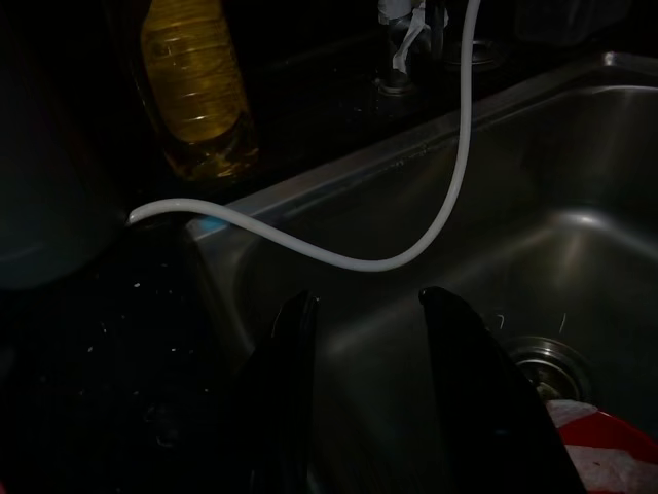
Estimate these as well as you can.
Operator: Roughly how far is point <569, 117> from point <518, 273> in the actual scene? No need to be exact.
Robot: 19 centimetres
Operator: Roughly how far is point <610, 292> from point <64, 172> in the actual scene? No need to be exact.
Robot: 56 centimetres
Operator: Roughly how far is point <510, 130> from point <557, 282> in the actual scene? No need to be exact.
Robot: 20 centimetres
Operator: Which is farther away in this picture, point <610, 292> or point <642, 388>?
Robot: point <610, 292>
